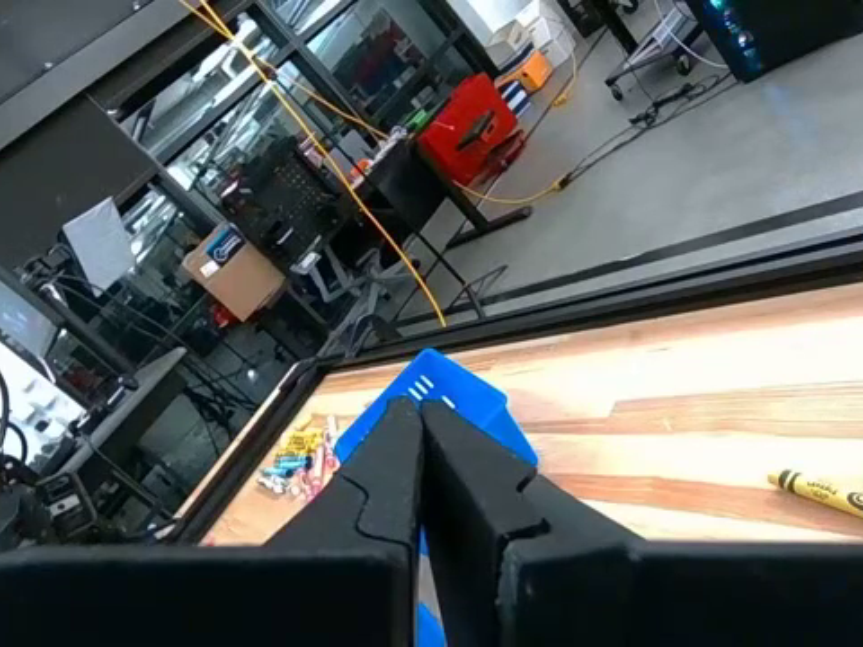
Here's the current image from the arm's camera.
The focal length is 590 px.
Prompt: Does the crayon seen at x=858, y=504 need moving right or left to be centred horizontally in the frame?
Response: left

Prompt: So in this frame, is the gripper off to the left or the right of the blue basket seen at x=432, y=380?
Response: left

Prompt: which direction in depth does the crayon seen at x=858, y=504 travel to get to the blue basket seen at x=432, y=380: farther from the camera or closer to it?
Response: farther

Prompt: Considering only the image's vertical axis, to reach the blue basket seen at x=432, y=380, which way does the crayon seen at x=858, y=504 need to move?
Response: up

